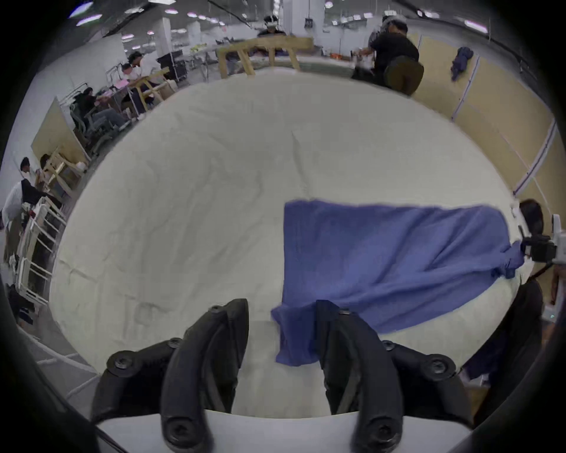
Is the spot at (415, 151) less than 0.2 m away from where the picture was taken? No.
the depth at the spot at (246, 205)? Approx. 19.7 cm.
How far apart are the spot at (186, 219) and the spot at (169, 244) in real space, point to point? Approx. 3.8 cm.
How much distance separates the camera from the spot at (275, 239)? Approx. 17.5 cm.
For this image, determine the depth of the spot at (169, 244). Approx. 17.0 cm.
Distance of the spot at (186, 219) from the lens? Approx. 18.7 cm.
